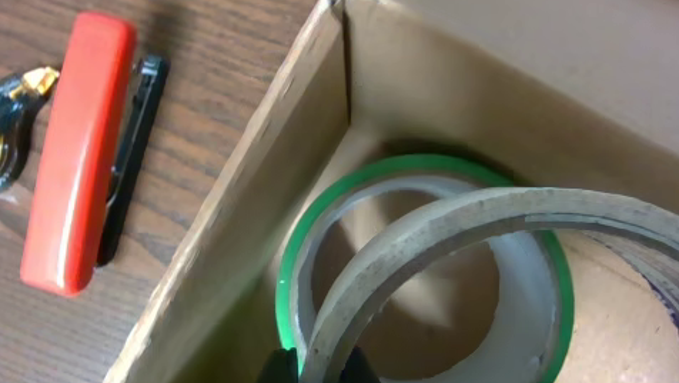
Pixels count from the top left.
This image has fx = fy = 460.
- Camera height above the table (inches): 7.5
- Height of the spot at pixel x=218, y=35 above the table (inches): 0.0
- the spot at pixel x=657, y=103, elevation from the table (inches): 3.6
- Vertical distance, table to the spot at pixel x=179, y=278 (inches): 3.9
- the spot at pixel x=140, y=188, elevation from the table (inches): 0.0
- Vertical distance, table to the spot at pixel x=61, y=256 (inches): 1.2
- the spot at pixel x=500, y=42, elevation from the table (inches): 3.7
